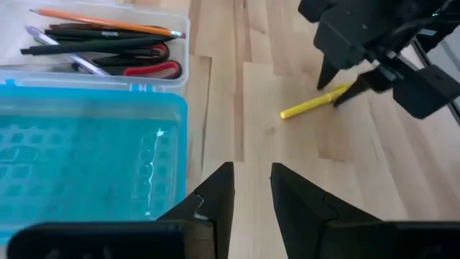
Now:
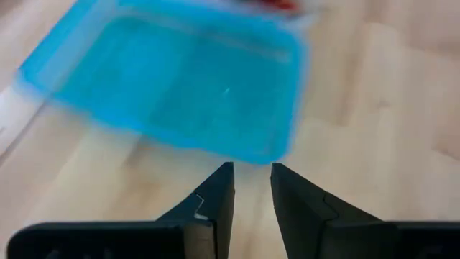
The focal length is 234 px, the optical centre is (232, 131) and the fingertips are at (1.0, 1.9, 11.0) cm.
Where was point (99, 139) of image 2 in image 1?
out of view
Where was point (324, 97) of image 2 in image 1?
[219, 137]
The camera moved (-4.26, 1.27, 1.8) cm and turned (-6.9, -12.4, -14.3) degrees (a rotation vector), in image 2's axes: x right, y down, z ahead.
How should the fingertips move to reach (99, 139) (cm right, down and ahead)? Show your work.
Match in image 1: out of view, so can't triangulate
Estimated depth ≈ 21.7 cm
Right of the camera = (x - centre x) · depth / focal length = (99 - 232) · 21.7 / 234 = -12.3 cm
Down from the camera = (y - centre y) · depth / focal length = (139 - 131) · 21.7 / 234 = 0.7 cm
Offset = (right, down, depth) - fingertips = (-12.3, 0.7, 21.7) - (1.0, 1.9, 11.0) = (-13.3, -1.2, 10.7) cm
Between the fingers? no
